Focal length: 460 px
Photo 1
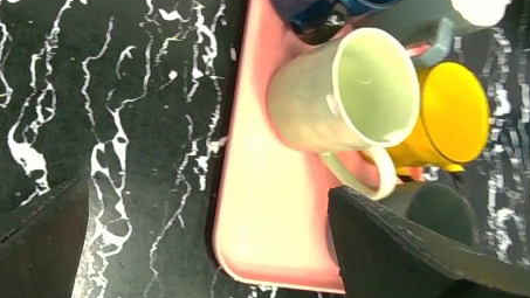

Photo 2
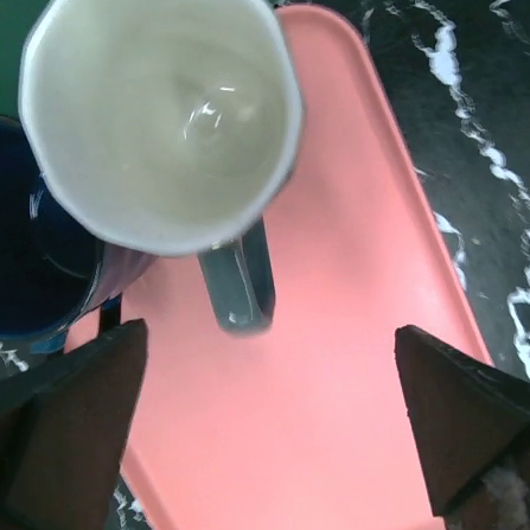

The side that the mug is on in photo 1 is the right.
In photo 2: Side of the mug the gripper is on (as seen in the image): right
